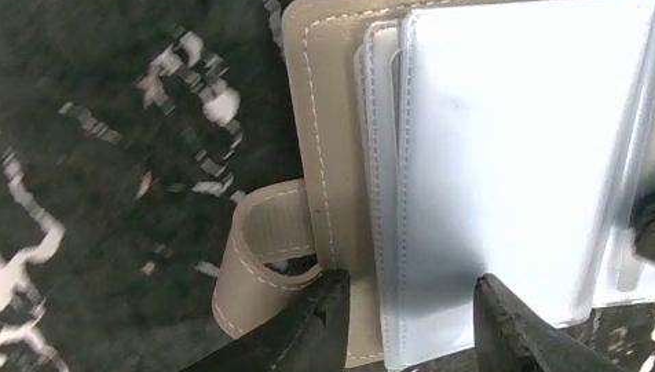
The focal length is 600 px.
camera-to-spot at (412, 328) distance: 0.15 m.
the small strap at (264, 248) z-depth: 0.14 m.
farther item, the spot at (497, 134) vs the spot at (520, 332): The spot at (497, 134).
the spot at (234, 130) distance to camera: 0.13 m.
